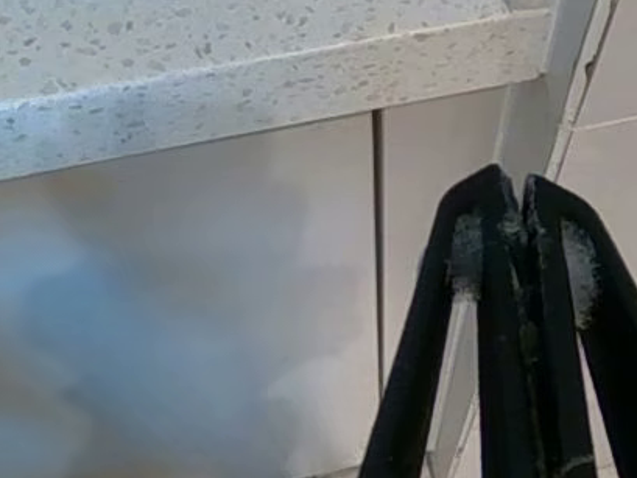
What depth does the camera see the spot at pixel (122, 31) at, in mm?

Approximately 317 millimeters.

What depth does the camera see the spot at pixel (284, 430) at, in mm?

Approximately 820 millimeters.

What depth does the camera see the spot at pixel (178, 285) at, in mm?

Approximately 500 millimeters.

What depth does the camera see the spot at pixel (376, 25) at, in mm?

Approximately 314 millimeters.

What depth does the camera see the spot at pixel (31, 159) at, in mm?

Approximately 332 millimeters.

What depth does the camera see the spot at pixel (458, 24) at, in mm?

Approximately 314 millimeters.

